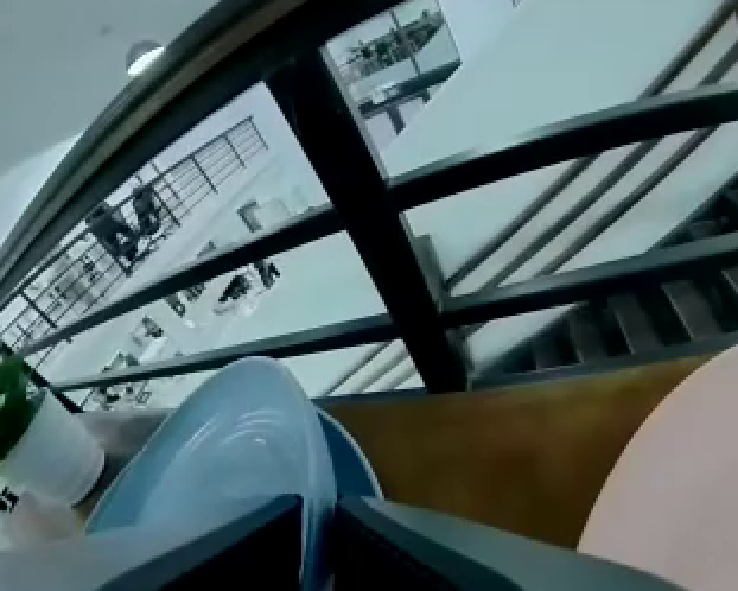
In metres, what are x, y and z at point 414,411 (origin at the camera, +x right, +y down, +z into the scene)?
(0.029, 0.071, 0.213)

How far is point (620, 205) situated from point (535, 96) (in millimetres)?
679

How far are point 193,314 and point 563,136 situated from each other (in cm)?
537.7

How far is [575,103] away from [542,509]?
182.8cm

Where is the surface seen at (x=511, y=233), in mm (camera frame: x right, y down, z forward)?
(755, -329, 1846)

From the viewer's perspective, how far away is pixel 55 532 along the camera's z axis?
0.810 ft

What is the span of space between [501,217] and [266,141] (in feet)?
20.08

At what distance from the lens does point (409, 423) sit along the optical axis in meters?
0.21

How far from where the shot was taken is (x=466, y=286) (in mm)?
2092

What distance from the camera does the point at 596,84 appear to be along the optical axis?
53.43 inches

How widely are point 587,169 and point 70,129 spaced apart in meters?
5.17

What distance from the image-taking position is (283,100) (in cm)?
31.2

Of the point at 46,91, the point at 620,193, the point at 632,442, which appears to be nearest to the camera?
the point at 632,442

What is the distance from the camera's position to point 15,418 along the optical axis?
200 mm

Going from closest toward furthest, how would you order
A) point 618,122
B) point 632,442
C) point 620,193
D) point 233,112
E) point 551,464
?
point 632,442 < point 551,464 < point 618,122 < point 620,193 < point 233,112

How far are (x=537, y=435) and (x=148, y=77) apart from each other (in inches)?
16.79

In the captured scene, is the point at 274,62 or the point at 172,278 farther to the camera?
the point at 172,278

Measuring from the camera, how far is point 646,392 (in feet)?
0.51

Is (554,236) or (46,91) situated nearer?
(554,236)

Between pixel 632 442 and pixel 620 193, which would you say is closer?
pixel 632 442

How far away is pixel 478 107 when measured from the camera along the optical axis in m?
1.57

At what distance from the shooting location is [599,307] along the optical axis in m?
1.86

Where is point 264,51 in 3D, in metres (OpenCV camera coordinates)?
(-0.083, -0.210, 0.265)
